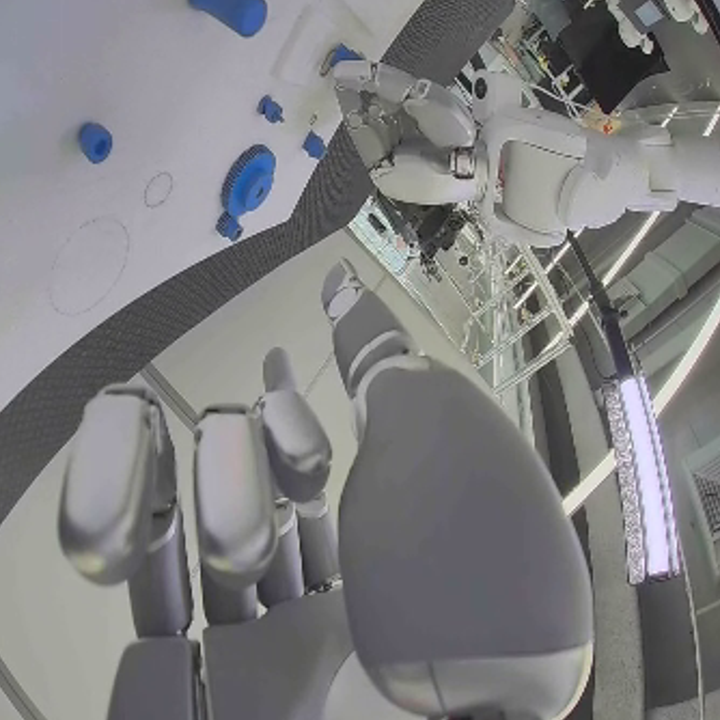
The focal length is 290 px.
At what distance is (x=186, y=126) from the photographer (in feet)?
0.51

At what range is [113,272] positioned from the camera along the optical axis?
0.17 meters

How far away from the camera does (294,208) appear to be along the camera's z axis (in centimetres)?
43.2

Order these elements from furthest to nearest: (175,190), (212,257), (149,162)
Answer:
1. (212,257)
2. (175,190)
3. (149,162)

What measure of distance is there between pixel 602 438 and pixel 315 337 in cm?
258.1

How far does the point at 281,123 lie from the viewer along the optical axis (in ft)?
0.81

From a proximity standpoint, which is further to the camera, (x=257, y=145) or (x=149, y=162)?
(x=257, y=145)

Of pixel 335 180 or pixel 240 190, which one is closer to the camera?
pixel 240 190

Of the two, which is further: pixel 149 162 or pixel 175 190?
pixel 175 190

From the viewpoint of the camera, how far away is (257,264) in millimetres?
462

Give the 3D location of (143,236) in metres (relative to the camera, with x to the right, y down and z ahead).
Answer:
(-0.162, -0.082, 0.181)

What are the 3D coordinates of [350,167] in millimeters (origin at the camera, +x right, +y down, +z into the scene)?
(-16, -287, 505)

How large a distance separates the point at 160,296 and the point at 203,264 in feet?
0.20

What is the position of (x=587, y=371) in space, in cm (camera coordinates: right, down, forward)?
(237.8, 1.1, 253.1)

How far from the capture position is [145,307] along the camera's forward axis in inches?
9.58

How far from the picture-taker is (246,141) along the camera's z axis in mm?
223

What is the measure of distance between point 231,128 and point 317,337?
1.11 metres

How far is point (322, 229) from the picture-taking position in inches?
25.97

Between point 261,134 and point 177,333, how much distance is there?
233 millimetres

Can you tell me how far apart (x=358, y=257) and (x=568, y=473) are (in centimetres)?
243.7

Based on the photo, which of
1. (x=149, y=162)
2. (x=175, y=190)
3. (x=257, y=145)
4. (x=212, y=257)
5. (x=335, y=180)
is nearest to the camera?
(x=149, y=162)

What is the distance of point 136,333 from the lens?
253 millimetres

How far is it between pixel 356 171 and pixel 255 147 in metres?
0.36
